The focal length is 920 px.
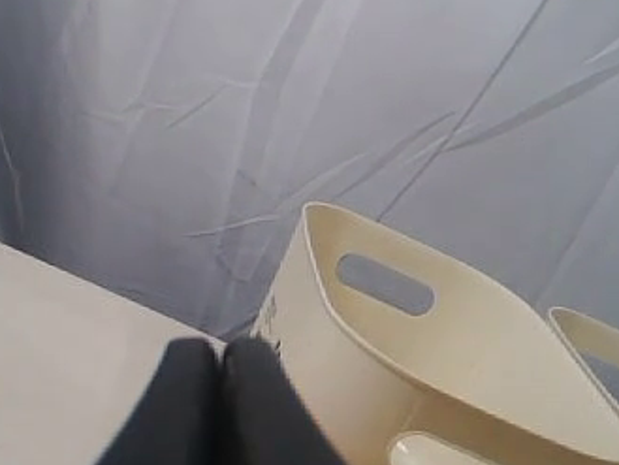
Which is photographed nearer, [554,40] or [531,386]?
[531,386]

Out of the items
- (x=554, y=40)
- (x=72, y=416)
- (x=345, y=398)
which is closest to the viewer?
(x=345, y=398)

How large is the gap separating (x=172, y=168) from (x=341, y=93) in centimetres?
17.1

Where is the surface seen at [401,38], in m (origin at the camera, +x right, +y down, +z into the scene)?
(0.079, -0.165, 0.793)

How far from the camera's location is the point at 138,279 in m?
0.889

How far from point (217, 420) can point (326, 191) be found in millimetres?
747

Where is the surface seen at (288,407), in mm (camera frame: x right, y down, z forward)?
(-2, 18, 98)

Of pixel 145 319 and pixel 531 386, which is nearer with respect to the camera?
pixel 531 386

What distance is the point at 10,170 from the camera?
92.5cm

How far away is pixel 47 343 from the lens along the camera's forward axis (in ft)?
1.947

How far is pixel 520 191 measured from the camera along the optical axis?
842mm

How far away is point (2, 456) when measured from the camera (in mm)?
474

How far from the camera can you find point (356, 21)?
2.588 feet

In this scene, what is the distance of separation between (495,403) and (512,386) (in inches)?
0.67

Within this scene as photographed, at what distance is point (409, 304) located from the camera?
2.723 ft

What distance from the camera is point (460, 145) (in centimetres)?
82.6

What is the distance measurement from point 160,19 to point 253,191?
176 mm

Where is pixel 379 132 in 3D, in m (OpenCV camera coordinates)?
(0.061, -0.088, 0.823)

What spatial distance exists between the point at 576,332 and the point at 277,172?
0.282 metres

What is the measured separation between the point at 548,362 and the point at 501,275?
26.7 centimetres

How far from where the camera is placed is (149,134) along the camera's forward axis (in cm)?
83.8

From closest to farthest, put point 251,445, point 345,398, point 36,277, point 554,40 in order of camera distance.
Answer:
point 251,445 → point 345,398 → point 36,277 → point 554,40

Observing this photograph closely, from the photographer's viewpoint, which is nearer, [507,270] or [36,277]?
[36,277]
